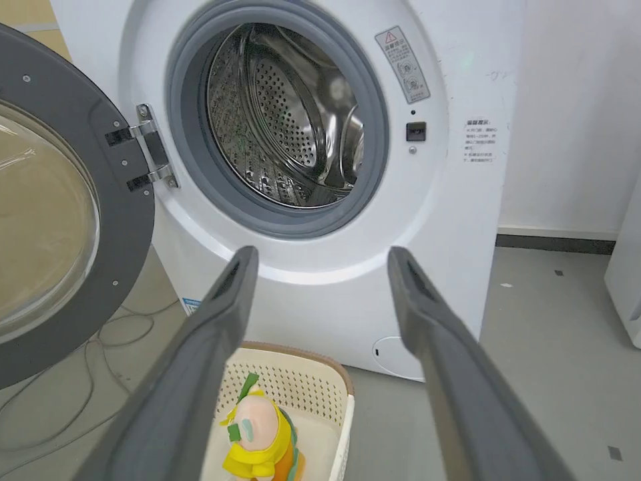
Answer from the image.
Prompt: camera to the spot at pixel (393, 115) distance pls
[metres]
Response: Approximately 0.383 m

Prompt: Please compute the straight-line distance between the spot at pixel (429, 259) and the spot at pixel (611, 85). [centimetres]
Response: Approximately 61.9 cm

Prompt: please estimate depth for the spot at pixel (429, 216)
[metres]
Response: Approximately 0.416 m

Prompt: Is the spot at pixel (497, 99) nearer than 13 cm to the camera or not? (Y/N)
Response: N

